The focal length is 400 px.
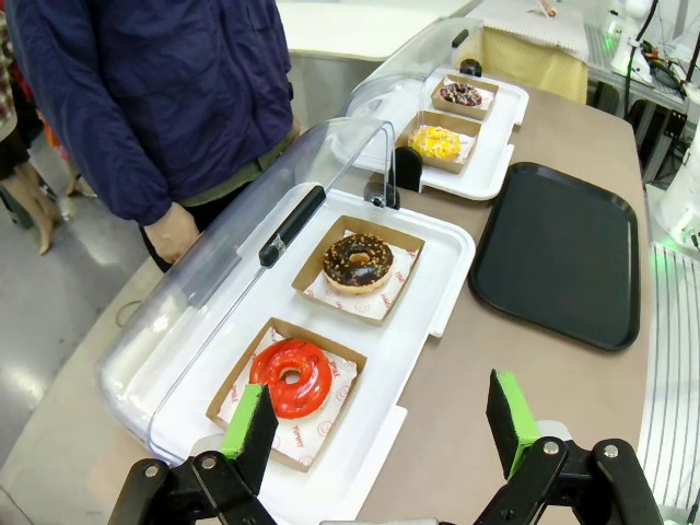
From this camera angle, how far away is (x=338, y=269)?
50.7cm

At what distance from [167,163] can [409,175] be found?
39.4 cm

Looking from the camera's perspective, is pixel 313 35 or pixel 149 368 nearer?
pixel 149 368

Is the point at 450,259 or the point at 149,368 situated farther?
the point at 450,259

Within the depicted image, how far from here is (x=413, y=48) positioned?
60.7 centimetres

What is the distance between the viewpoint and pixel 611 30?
1610mm

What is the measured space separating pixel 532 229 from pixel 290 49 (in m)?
0.95

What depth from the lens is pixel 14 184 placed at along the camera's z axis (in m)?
1.62

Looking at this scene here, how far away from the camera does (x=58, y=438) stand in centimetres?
118.2

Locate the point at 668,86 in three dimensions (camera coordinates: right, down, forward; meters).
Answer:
(1.577, -0.897, 1.347)

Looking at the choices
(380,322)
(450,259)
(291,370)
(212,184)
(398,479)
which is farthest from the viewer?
(212,184)

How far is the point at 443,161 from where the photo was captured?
65.0 cm

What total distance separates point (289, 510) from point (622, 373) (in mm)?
440

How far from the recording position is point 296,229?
0.33 metres

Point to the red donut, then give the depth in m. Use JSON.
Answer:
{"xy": [290, 375], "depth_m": 0.426}

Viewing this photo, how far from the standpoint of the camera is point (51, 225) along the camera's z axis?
1.95 metres

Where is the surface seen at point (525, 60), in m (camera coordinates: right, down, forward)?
(0.842, -0.995, 1.593)

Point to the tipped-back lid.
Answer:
[264, 234]

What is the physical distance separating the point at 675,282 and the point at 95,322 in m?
2.10
